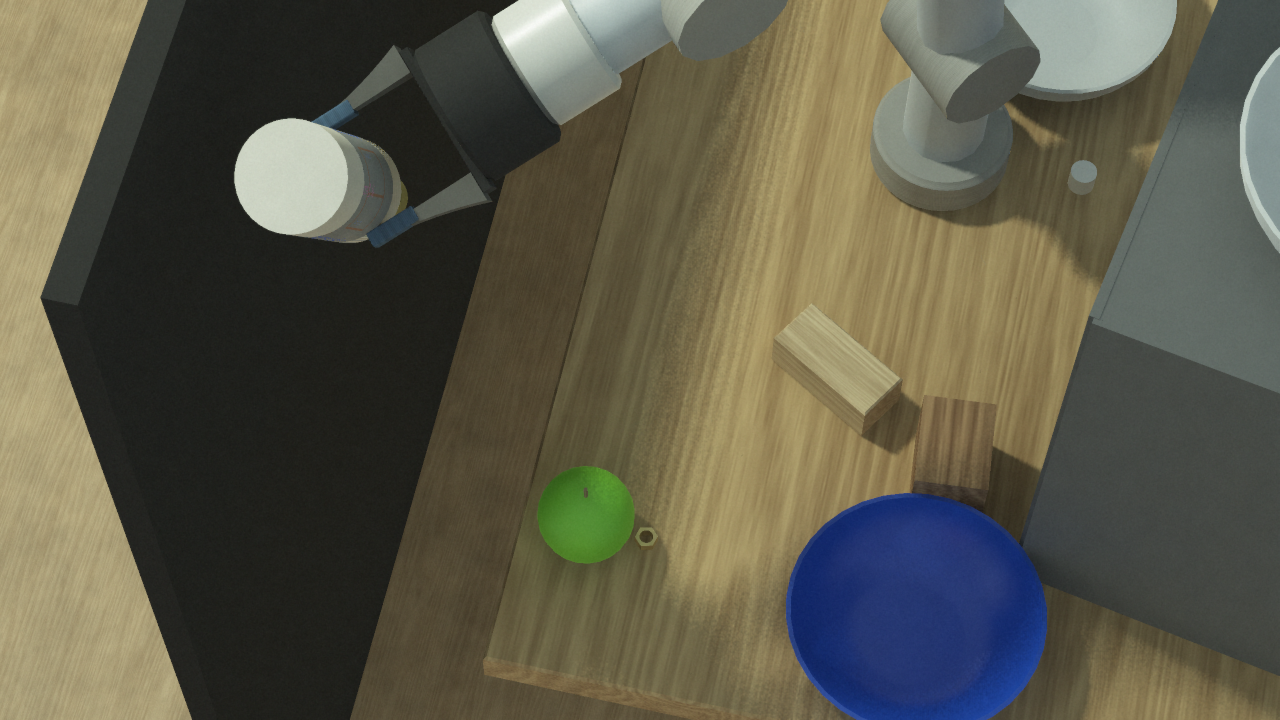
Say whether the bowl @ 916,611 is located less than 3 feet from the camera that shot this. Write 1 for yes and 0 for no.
0

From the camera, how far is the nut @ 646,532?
6.2 feet

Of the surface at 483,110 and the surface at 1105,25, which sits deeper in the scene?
the surface at 1105,25

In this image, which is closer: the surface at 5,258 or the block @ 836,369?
the block @ 836,369

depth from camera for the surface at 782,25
6.8 feet

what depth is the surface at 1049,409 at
6.4 feet

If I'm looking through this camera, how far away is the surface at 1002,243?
6.6 feet

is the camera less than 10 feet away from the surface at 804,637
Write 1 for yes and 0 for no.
1

